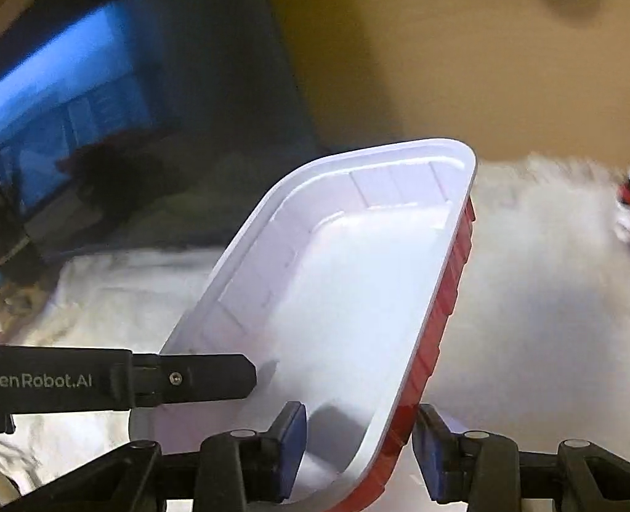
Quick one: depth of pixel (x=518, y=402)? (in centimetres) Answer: 37.1 cm
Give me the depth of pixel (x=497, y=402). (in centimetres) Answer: 38.0 cm
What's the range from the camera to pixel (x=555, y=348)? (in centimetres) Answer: 39.4 cm
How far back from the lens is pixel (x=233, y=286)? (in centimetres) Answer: 19.7 cm
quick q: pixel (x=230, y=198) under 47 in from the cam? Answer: yep
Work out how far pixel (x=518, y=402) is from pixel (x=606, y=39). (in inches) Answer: 13.8 in
